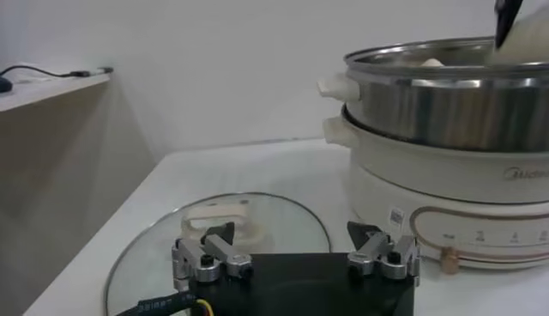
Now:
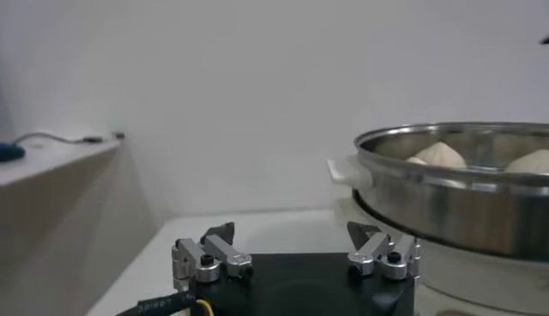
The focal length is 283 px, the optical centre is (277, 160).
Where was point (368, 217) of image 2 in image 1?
[357, 130]
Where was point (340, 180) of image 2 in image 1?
[326, 92]
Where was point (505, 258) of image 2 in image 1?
[481, 153]
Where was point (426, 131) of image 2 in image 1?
[418, 50]
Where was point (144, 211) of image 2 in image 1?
[141, 147]
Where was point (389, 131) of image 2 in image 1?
[380, 51]
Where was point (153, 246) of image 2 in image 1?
[152, 177]
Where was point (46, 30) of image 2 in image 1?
out of view
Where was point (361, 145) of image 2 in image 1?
[351, 61]
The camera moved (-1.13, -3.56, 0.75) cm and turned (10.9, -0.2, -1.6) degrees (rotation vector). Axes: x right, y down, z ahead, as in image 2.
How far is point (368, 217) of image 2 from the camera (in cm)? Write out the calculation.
Match in image 1: (357, 130)
Lens distortion: small
Corrected for the turn = (357, 130) rotated by (-10.9, 0.2, 1.6) degrees = (358, 186)
Parallax in y = 186 − 217 = -31 px
Pixels from centre = 186 − 160 = 26 px
Depth = (focal length × move down − pixels from centre × move ahead) / parallax = (283 × (-3.56) − 26 × 0.75) / (-31) = (-1007.48 − 19.5) / (-31) = -1026.98 / (-31) = 33.1 cm
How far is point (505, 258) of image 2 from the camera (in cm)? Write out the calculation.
Match in image 1: (481, 153)
Lens distortion: small
Corrected for the turn = (481, 153) rotated by (-10.9, 0.2, 1.6) degrees = (485, 213)
Parallax in y = 213 − 258 = -45 px
Pixels from centre = 213 − 160 = 53 px
Depth = (focal length × move down − pixels from centre × move ahead) / parallax = (283 × (-3.56) − 53 × 0.75) / (-45) = (-1007.48 − 39.75) / (-45) = -1047.23 / (-45) = 23.3 cm
